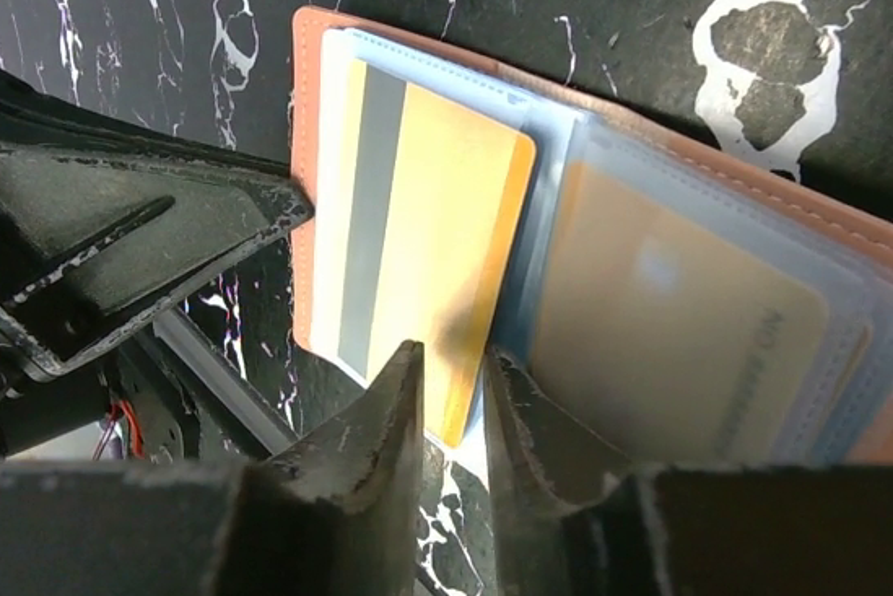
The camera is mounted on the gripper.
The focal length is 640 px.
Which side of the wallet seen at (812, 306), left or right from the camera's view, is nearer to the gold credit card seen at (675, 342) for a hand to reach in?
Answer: left
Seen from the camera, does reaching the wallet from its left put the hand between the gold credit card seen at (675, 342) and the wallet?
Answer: yes
